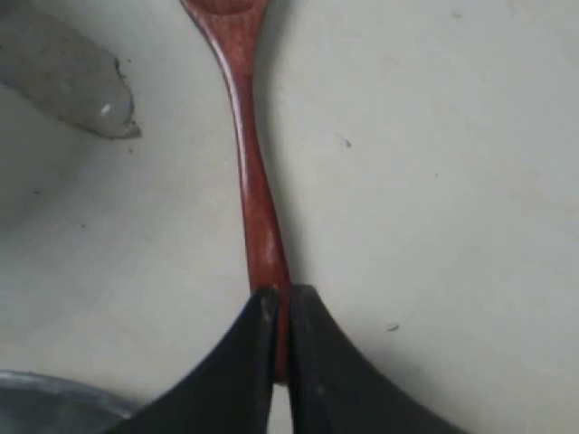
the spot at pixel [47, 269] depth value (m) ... 0.146
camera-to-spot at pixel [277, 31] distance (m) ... 0.170
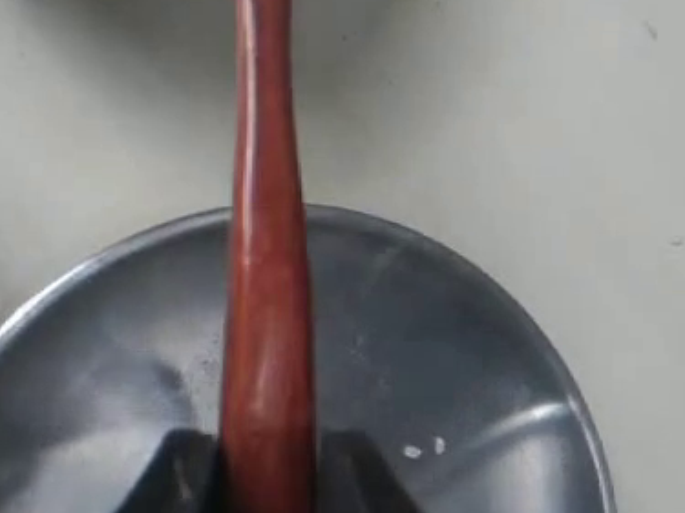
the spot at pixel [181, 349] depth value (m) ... 0.237
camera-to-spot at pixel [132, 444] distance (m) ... 0.233
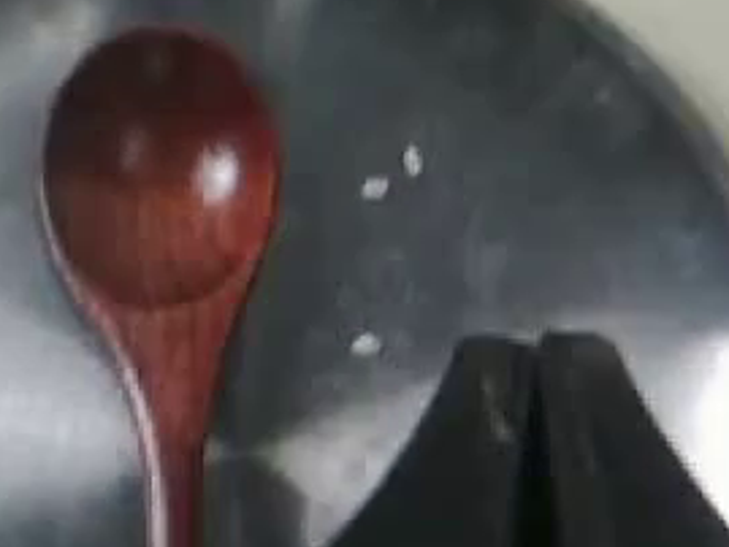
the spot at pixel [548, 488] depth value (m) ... 0.095
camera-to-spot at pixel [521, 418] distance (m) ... 0.100
